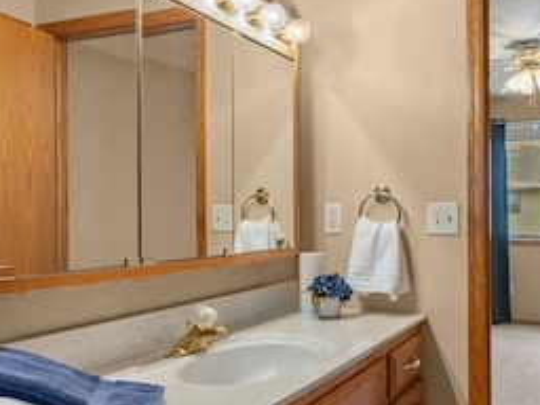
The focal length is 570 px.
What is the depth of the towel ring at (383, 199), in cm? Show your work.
Edges: (357, 213), (405, 213)
True span ≈ 18.3 cm
Span in pixels = 405 − 357 = 48 px
Distance = focal length × true span / span in pixels = 570 × 18.3 / 48 = 217.3 cm
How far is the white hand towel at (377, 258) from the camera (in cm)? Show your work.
Edges: (390, 219), (390, 301)
True span ≈ 29.9 cm
Span in pixels = 301 − 219 = 82 px
Distance = focal length × true span / span in pixels = 570 × 29.9 / 82 = 207.8 cm
